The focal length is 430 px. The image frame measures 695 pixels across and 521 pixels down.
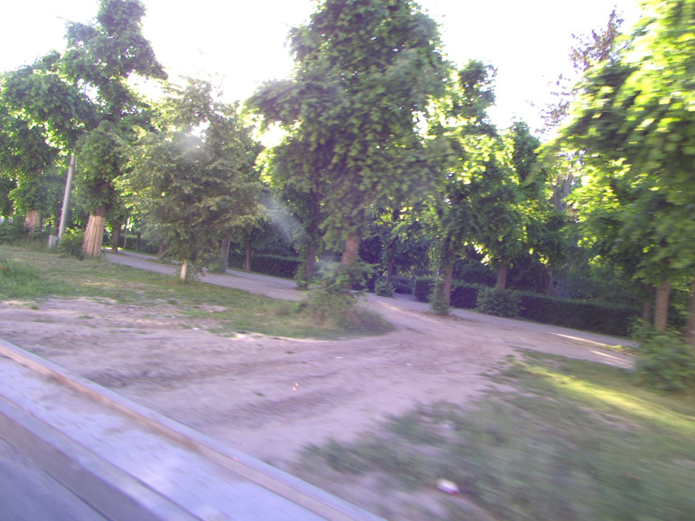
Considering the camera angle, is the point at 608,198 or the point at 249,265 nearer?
the point at 608,198

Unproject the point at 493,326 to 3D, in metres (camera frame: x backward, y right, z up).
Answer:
(-15.37, 5.40, -2.34)

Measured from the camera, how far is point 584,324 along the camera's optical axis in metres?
23.5

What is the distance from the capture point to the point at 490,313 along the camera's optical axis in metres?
21.9

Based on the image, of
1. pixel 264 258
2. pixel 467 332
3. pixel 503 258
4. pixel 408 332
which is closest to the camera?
pixel 408 332

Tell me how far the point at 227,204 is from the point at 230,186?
576mm

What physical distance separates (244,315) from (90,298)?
3.30 metres

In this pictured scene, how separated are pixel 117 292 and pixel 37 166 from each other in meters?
16.4

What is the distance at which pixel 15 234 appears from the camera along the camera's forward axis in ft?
74.2

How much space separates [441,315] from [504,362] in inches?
313

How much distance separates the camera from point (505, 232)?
1649 cm

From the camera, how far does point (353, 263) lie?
1087cm

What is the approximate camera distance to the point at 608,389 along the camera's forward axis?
21.6 ft

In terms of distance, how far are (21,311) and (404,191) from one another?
7.27 m

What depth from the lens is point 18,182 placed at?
24.3 m

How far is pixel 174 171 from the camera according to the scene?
45.0 ft

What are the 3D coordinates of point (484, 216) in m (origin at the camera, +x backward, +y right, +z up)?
(-15.18, 4.96, 1.52)

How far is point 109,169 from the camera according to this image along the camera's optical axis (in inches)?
674

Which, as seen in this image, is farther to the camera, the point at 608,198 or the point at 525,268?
the point at 525,268

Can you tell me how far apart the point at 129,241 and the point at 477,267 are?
157ft

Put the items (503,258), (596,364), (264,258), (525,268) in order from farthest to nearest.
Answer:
(264,258), (525,268), (503,258), (596,364)

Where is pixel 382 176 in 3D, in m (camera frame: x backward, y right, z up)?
(-9.49, 0.78, 1.80)

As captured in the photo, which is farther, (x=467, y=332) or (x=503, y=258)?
(x=503, y=258)
